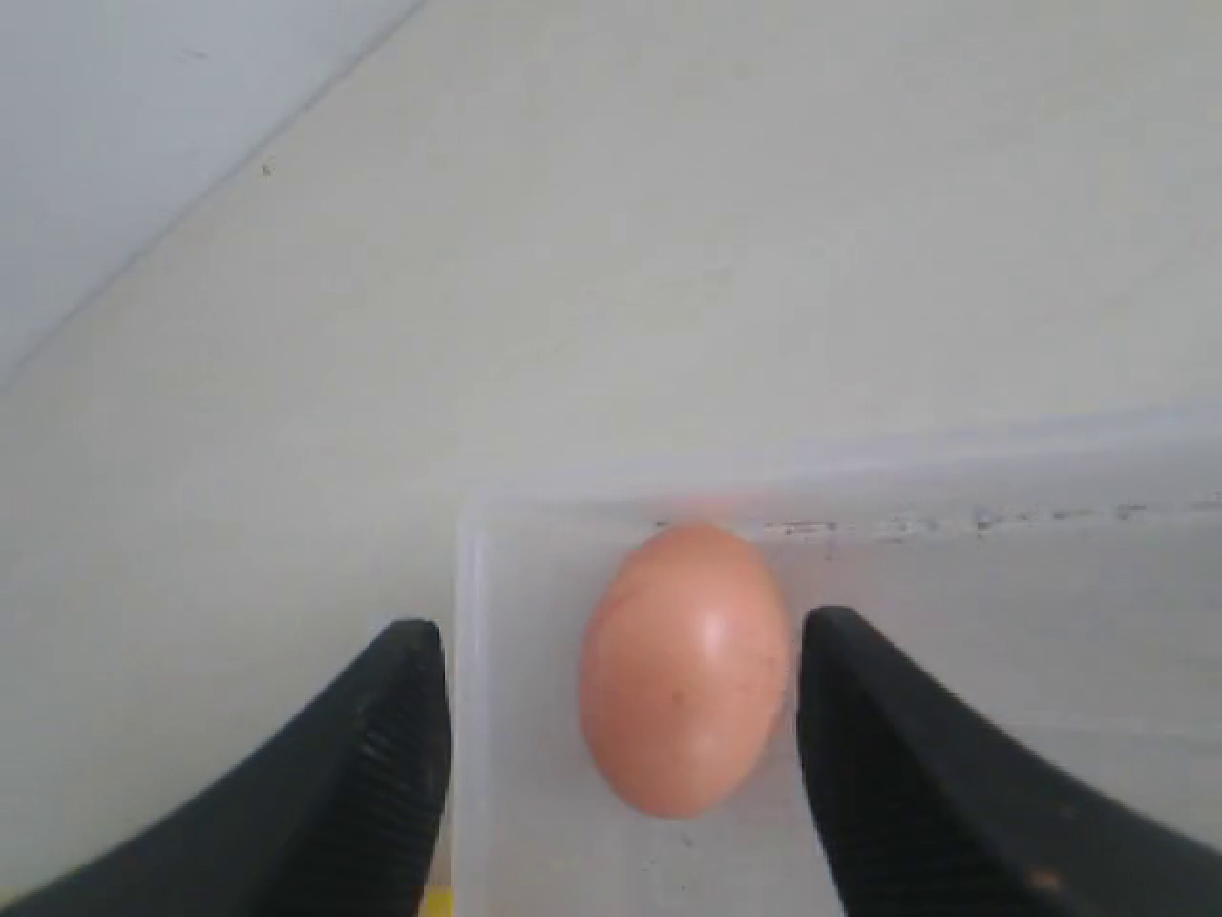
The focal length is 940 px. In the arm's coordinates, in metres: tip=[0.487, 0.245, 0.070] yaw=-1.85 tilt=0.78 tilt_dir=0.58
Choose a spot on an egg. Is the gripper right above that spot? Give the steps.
Egg: pixel (686, 669)
Spot straight below the gripper: (886, 630)
Error right in the picture ≈ -0.020 m
Error up in the picture ≈ -0.005 m
Picture right, in the arm's axes = (cos(yaw), sin(yaw)) = (cos(-1.85), sin(-1.85)) = (-0.276, -0.961)
Picture up, in the arm's axes = (-sin(yaw), cos(yaw)) = (0.961, -0.276)
Move = error right · picture right + error up · picture up = -0.020 · (-0.276, -0.961) + (-0.005) · (0.961, -0.276) = (0.001, 0.021) m
New position = tip + move = (0.487, 0.245) + (0.001, 0.021) = (0.488, 0.266) m
Length of the move = √(0.001² + 0.021²) = 0.021 m
Lined up (within 0.02 m)? 0.021 ≥ 0.02, so no
